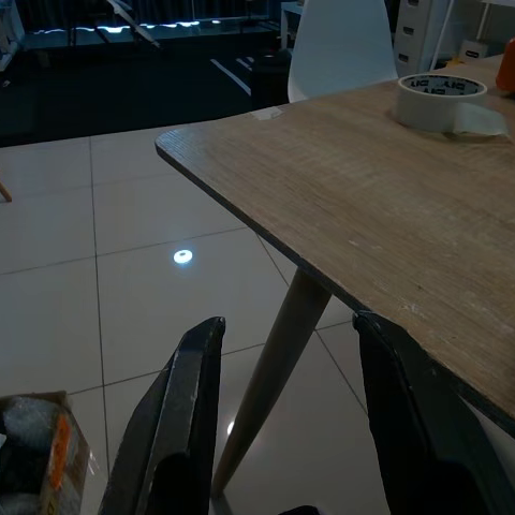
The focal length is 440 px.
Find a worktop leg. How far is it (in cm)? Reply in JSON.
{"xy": [306, 300], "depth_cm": 45.9}
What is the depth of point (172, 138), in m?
0.400
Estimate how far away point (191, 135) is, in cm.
40.3
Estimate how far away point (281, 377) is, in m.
0.534
